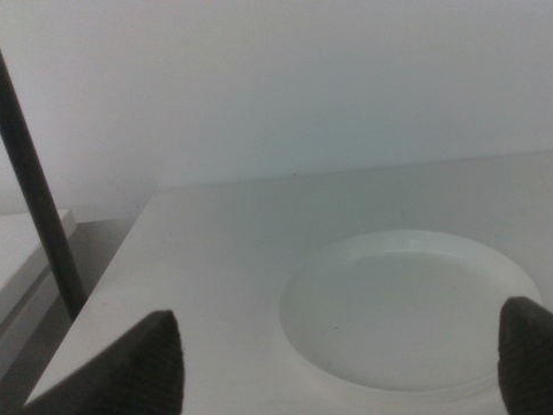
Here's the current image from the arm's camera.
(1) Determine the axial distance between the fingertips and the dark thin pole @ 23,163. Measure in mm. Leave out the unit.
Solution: 294
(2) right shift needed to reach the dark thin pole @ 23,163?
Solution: No.
